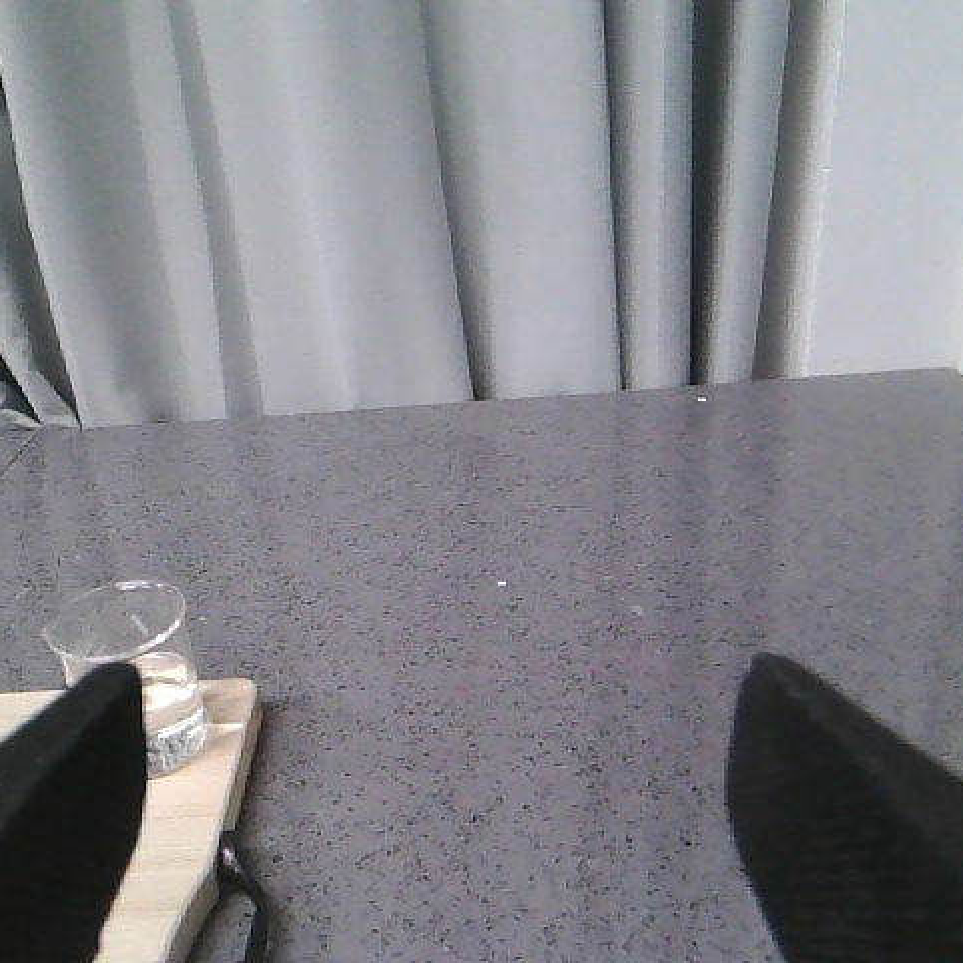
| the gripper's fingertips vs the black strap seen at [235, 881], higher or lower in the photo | higher |
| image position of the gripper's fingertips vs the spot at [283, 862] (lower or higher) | higher |
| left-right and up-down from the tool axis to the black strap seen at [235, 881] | left by 2.9 in; down by 7.2 in |
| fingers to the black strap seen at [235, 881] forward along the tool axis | 6.6 in |
